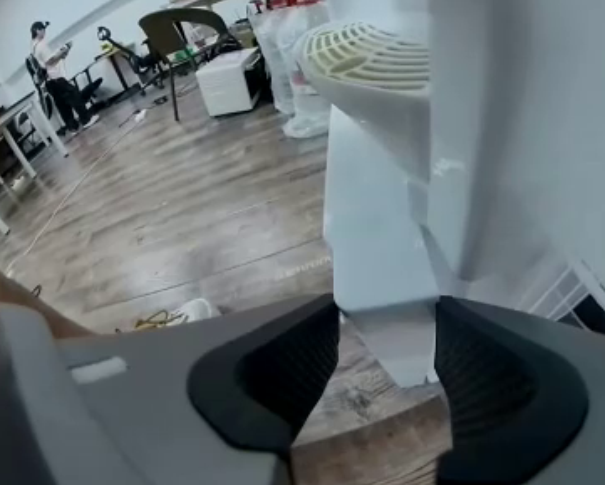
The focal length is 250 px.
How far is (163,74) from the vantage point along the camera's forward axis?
2.908 meters

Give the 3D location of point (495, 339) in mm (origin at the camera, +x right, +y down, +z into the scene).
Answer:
(50, 30, 57)

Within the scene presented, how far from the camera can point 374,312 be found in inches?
3.92

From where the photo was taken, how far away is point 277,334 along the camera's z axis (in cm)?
7.6

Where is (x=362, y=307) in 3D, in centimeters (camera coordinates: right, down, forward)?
(2.2, 2.6, 9.8)

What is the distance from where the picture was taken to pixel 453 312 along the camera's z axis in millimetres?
79

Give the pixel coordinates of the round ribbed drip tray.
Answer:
(362, 56)

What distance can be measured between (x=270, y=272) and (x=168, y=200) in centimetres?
58.4

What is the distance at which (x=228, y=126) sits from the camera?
1215 millimetres

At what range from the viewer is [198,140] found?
1.219 meters

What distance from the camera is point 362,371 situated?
1.331 ft

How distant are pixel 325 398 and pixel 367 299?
0.386 m

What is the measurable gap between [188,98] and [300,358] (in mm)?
2361

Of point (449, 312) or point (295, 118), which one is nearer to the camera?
point (449, 312)

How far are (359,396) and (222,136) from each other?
3.765ft

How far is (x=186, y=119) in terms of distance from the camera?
151.1 cm

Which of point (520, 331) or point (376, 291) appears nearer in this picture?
point (520, 331)

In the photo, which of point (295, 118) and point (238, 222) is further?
point (295, 118)
